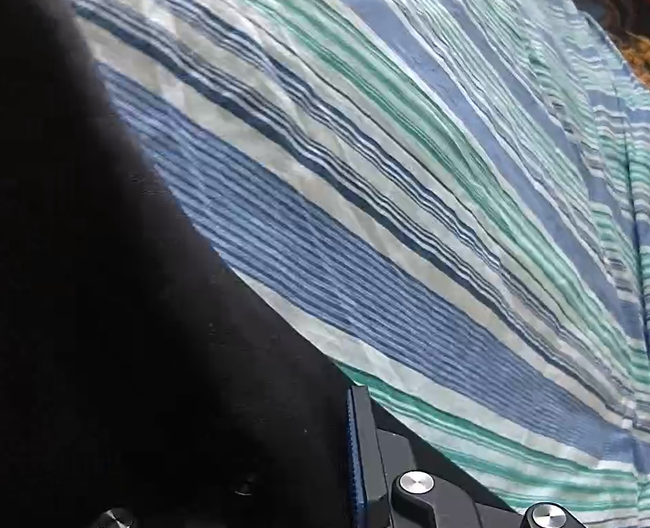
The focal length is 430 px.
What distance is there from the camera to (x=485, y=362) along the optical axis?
26.7 cm

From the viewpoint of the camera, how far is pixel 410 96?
0.276 m

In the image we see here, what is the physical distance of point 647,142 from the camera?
0.741 meters

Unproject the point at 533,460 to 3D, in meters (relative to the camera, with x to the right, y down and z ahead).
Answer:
(0.166, 0.154, 0.285)

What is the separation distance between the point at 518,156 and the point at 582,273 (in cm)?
16.9

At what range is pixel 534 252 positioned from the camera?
0.357 metres

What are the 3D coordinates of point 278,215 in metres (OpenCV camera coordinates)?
(-0.020, -0.021, 0.187)

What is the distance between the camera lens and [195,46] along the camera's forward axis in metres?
0.177

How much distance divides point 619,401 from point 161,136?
1.952 ft

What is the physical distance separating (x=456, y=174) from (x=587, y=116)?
0.612 metres

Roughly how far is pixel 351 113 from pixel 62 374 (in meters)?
0.196

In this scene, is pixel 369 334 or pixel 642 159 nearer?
pixel 369 334

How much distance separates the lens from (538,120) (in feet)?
1.659

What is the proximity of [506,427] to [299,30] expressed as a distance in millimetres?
292

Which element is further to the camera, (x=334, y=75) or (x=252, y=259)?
(x=334, y=75)

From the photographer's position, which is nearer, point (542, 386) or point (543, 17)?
point (542, 386)

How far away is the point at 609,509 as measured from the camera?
365 mm

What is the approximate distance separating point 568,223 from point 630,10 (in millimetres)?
1920

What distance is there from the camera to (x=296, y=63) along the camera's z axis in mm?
214

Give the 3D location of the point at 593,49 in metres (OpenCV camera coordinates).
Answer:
(0.733, -0.604, 0.902)

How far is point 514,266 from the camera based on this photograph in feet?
1.056

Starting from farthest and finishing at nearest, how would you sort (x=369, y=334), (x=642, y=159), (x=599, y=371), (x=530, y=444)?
(x=642, y=159) > (x=599, y=371) > (x=530, y=444) > (x=369, y=334)

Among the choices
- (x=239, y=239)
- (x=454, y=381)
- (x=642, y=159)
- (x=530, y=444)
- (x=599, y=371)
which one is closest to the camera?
(x=239, y=239)
